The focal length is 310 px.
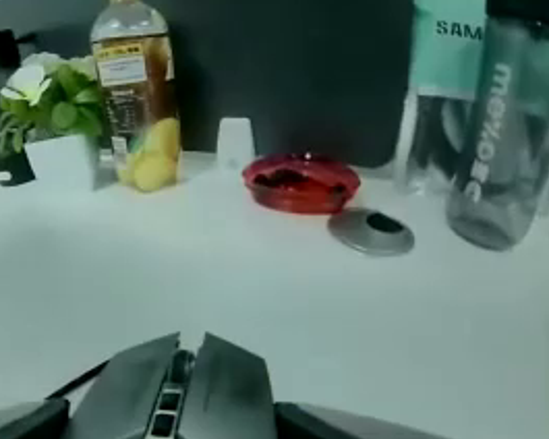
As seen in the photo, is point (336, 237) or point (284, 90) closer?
point (336, 237)

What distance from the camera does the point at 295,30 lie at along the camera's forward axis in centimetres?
27.1

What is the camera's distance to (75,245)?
0.682 ft

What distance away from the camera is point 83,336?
0.137m

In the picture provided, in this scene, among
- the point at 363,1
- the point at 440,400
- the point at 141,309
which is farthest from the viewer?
the point at 363,1

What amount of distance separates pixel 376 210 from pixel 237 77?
0.181 metres

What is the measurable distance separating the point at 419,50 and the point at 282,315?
0.253 meters

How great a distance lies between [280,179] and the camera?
0.303m

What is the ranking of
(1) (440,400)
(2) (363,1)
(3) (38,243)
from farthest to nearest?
(2) (363,1) > (3) (38,243) > (1) (440,400)

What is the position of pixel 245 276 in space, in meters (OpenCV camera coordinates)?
(-0.017, 0.036, 0.194)

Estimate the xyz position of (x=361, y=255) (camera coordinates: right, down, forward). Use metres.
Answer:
(0.060, 0.024, 0.222)

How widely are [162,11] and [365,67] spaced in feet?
0.666

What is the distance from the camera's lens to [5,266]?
17.7 cm

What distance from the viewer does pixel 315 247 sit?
22.7cm

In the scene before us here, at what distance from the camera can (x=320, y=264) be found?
0.211m

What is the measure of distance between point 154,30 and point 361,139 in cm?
21.4

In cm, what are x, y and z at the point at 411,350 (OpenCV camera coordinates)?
(7.2, 6.4, 15.4)

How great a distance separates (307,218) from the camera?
262 mm

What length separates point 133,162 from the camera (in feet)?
0.883

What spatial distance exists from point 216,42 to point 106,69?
11.3 cm

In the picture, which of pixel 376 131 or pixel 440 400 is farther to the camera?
pixel 376 131

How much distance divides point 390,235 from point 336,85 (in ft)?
0.475

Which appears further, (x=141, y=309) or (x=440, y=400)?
(x=141, y=309)
